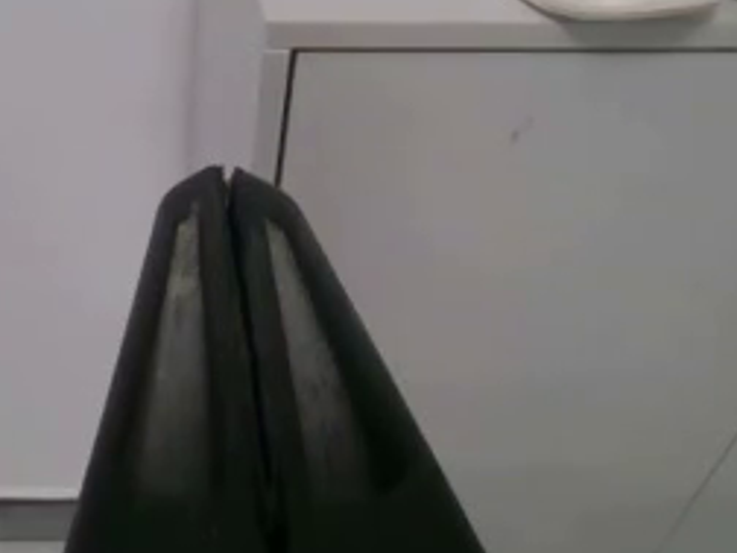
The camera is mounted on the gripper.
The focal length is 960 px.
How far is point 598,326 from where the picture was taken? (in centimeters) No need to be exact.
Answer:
35 cm.
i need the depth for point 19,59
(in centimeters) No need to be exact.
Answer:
48 cm.
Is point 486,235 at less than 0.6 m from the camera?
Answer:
Yep.
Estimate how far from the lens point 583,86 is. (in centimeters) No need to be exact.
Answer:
28 cm.
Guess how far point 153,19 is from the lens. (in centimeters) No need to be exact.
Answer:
48 cm.
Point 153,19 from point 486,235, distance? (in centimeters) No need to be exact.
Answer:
25 cm.
